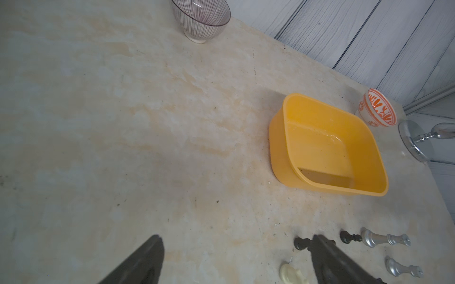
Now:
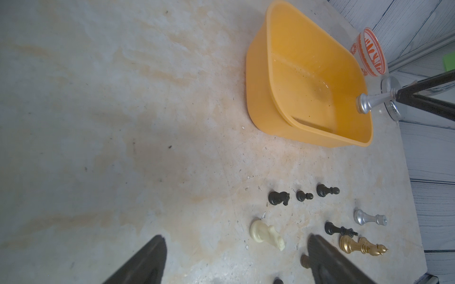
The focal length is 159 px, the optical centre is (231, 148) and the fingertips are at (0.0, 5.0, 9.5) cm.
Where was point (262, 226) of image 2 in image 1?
[290, 269]
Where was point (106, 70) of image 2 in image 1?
[181, 152]
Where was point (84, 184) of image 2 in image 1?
[167, 230]
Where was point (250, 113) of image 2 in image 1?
[274, 170]
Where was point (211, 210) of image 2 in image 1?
[247, 252]
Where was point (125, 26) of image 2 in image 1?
[191, 122]
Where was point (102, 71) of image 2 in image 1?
[178, 154]
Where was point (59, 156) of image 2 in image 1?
[155, 211]
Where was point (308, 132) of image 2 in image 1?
[322, 188]
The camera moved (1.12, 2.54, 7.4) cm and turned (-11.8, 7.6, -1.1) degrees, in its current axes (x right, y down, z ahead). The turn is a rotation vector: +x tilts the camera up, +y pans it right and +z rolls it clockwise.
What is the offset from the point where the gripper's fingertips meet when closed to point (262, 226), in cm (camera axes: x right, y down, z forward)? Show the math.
Same point in image 1: (290, 269)
Lens distortion: small
With the camera's turn undone = (290, 269) rotated by (11.8, -7.6, 1.1) degrees = (260, 221)
Parallax in y = 221 - 226 = -5 px, too small to triangulate
Estimated depth ≈ 18.8 cm
Right of the camera ≈ 3.6 cm
Down from the camera ≈ 8.6 cm
From the fingertips = (right, down, depth) - fingertips = (3.6, 8.6, 18.8) - (0.0, 5.0, 9.5) = (3.6, 3.6, 9.3) cm
Between the fingers? no
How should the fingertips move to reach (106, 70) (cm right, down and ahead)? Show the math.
Same point in image 1: (181, 152)
Lens distortion: small
With the camera's turn undone = (181, 152) rotated by (11.8, -7.6, 1.1) degrees = (156, 117)
Parallax in x = 156 - 106 = 50 px
Pixels from centre = 156 - 231 = -75 px
Depth = (focal length · move right - pixels from centre · move ahead) / parallax = (159 · 1.12 - (-75) · 7.4) / 50 = (178.08 - (-555)) / 50 = 733.08 / 50 = 14.7 cm
Right of the camera ≈ -11.6 cm
Down from the camera ≈ -6.8 cm
From the fingertips = (right, down, depth) - fingertips = (-11.6, -6.8, 14.7) - (0.0, 5.0, 9.5) = (-11.6, -11.8, 5.2) cm
Between the fingers? no
